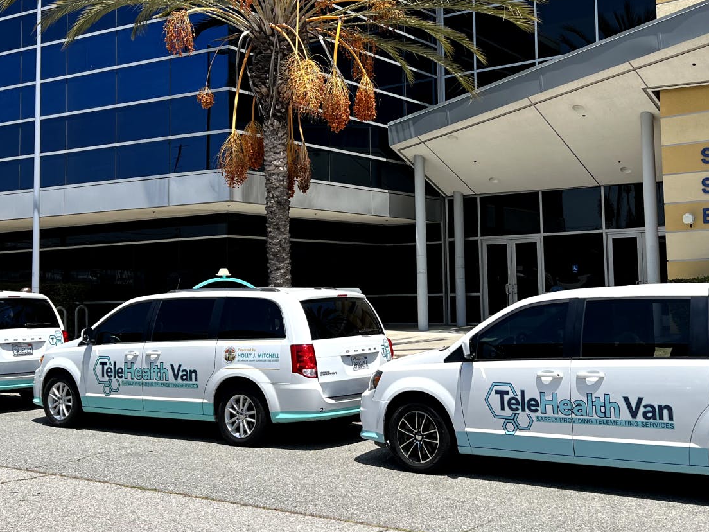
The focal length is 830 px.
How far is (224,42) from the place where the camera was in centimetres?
2078

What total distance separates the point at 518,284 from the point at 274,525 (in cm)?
1948

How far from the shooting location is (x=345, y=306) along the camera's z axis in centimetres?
960

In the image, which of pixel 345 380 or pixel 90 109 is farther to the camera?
pixel 90 109

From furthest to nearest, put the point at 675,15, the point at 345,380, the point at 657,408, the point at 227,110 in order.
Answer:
the point at 227,110 > the point at 675,15 > the point at 345,380 > the point at 657,408

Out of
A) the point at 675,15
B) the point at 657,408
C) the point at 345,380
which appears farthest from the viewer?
the point at 675,15

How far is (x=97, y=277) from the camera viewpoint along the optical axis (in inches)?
994

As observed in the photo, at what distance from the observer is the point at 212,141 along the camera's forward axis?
67.9 ft

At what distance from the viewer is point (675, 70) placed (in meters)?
15.3

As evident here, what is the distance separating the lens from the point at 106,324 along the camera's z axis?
34.5ft

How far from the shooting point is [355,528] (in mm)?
5824

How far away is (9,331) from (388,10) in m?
8.61

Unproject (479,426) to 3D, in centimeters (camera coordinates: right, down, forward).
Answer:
(111, 143, 732)

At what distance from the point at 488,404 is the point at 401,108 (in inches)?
748

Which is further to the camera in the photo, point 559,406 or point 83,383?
point 83,383

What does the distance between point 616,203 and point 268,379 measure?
16.2m

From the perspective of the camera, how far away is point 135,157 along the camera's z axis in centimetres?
2182

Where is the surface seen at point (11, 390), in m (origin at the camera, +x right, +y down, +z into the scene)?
(-4.95, 1.80, 12.33)

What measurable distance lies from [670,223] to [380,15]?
699 cm

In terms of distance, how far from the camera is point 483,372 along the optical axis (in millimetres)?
7350

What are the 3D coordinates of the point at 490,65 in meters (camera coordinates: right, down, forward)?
(4.06, -5.98, 24.51)

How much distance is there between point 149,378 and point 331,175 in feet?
45.0

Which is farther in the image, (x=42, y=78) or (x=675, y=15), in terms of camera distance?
(x=42, y=78)
